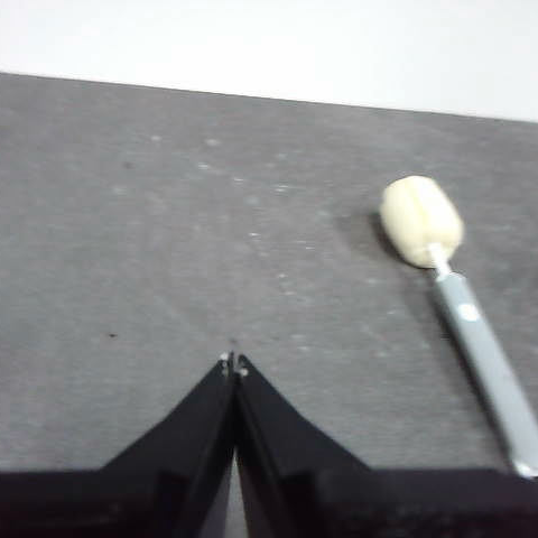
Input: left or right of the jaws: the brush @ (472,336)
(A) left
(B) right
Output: B
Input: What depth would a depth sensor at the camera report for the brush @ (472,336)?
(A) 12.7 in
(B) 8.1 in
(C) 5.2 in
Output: A
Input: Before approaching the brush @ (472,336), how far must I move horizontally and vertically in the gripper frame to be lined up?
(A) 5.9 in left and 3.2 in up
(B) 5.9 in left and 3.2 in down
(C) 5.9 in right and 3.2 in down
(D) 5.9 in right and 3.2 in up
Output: C
